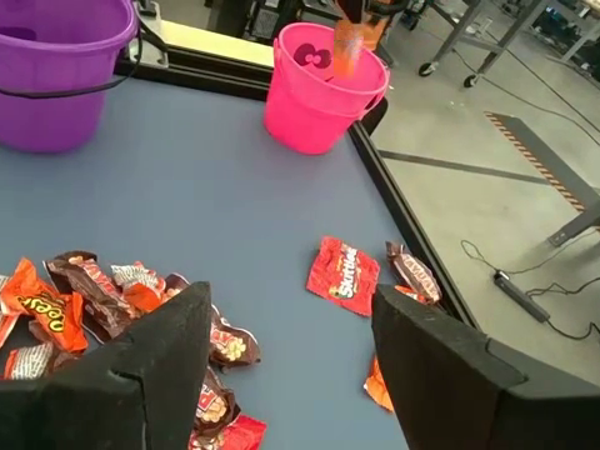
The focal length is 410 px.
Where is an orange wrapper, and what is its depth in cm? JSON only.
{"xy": [30, 298], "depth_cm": 26.9}
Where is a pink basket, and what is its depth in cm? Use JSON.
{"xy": [316, 104], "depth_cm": 47.6}
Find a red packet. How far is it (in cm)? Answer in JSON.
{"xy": [344, 274], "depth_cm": 41.8}
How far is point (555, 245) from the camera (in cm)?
232.6
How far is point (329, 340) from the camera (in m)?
0.372
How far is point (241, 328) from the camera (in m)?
0.348
